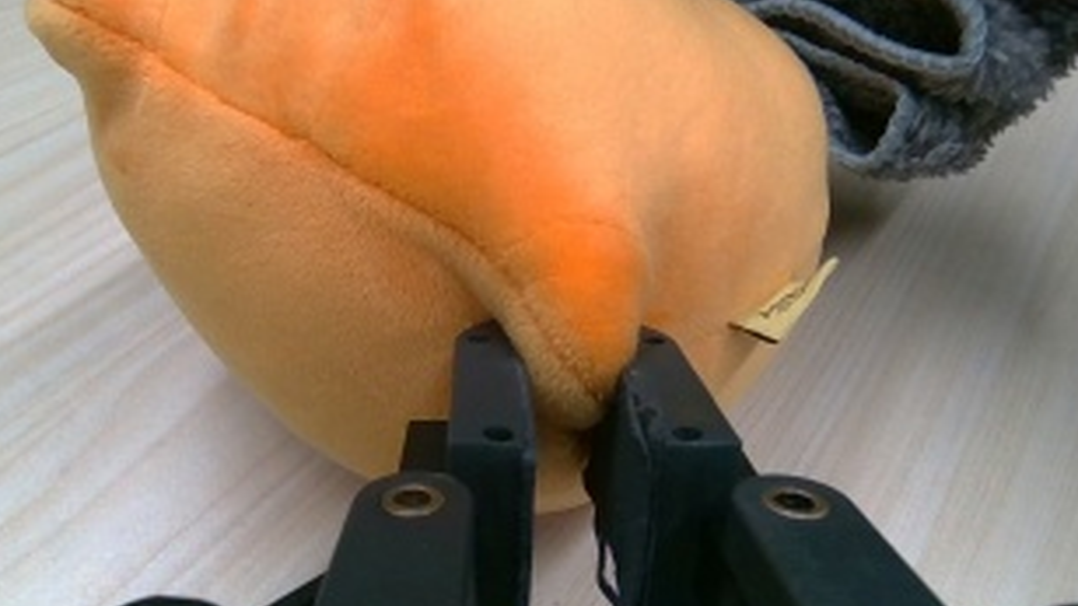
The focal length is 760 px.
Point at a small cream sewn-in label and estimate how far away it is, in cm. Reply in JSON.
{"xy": [775, 320], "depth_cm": 13.5}
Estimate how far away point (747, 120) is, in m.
0.115
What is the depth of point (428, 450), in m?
0.086
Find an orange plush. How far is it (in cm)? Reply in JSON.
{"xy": [449, 127], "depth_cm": 8.9}
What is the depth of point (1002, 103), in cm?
17.1
